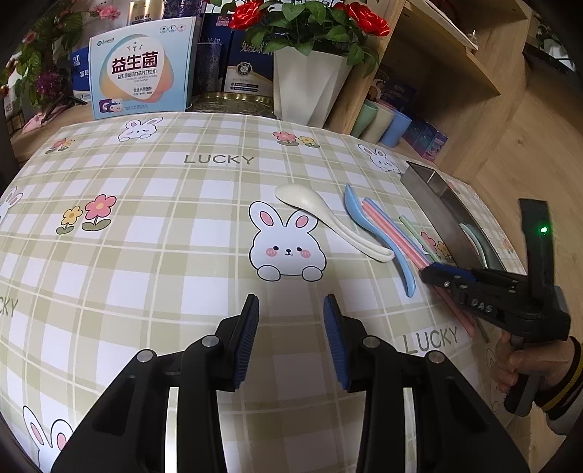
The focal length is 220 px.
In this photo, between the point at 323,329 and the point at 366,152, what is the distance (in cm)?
37.4

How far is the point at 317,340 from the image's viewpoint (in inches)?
6.24

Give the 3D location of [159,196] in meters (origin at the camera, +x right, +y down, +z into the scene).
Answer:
(-0.139, -0.048, 0.205)

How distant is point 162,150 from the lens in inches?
10.13

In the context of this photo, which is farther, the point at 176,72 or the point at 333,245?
the point at 176,72

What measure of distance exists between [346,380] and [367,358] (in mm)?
12

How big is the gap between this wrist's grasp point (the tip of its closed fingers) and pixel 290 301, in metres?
0.045

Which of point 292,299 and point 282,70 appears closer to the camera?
point 292,299

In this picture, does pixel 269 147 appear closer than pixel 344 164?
Yes

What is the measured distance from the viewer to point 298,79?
1.138 ft

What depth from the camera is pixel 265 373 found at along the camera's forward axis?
134mm

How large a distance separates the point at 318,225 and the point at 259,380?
16.3cm

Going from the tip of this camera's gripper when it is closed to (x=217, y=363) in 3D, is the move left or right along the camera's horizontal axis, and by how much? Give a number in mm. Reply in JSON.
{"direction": "left", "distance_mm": 26}

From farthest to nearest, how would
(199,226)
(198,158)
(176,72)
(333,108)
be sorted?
(333,108)
(176,72)
(198,158)
(199,226)

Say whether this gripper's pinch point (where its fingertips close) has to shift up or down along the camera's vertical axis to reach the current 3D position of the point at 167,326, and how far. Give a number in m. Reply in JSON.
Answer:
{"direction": "down", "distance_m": 0.026}

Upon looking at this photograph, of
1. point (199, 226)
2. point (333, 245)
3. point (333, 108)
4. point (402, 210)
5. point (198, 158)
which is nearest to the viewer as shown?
point (199, 226)

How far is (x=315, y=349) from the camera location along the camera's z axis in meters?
0.153

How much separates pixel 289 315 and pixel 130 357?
0.411 feet

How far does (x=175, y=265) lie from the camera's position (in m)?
0.166

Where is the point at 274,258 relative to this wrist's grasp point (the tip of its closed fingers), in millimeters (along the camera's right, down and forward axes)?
(-13, -20, 65)

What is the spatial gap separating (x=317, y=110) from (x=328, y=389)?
47.3cm

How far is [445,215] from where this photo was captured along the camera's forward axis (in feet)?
0.913

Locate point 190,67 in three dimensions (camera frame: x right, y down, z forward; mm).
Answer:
(-220, -385, 347)

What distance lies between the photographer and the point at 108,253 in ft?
0.493

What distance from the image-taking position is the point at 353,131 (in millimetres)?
472

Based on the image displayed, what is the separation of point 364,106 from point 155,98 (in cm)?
47.6

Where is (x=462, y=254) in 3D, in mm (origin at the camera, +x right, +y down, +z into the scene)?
(249, 19, 253)
